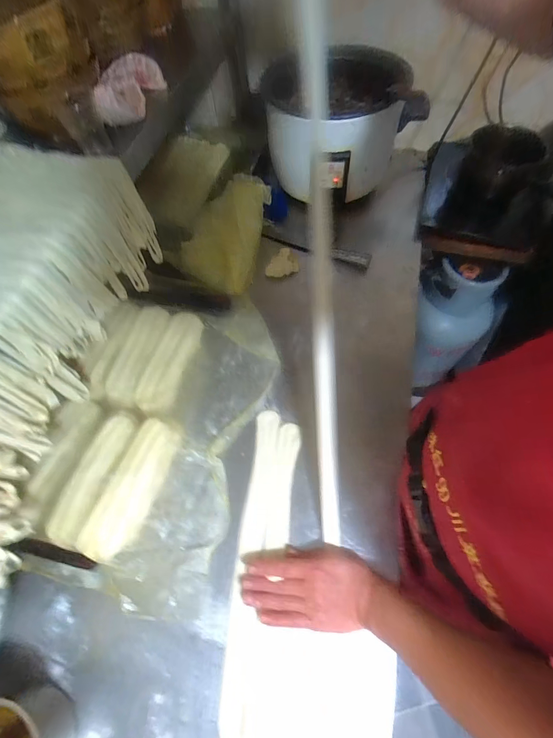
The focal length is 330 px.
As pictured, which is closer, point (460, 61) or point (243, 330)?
point (243, 330)

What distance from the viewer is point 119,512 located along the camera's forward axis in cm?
51.6

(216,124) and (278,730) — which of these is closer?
(278,730)

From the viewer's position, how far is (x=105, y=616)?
0.484 m

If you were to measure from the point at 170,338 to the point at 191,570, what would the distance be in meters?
0.405

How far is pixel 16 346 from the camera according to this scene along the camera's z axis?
387 millimetres

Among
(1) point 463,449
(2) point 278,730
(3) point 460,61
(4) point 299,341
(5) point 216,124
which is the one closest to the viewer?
(1) point 463,449

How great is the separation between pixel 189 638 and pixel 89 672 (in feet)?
0.453

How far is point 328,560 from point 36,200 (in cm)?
64.2

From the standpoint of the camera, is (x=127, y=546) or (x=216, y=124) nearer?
(x=127, y=546)

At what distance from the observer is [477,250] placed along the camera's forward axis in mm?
818

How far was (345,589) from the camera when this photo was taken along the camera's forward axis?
444 millimetres

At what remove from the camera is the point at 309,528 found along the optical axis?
0.527 metres

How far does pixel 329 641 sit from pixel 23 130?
868 millimetres

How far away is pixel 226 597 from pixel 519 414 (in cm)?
46.5

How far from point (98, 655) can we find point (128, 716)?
0.270 ft

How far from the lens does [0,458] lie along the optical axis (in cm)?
38.8

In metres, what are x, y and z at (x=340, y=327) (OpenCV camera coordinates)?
(0.136, -0.087, 0.702)

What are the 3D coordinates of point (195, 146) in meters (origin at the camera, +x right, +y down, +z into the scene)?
(-0.255, -0.698, 1.037)

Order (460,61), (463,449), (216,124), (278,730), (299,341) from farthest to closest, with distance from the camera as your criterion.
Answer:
(216,124)
(460,61)
(299,341)
(278,730)
(463,449)

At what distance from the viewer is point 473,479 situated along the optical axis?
0.284 m

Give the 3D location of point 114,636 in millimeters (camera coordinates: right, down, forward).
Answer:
(-231, 380, 471)

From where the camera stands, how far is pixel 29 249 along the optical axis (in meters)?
0.406
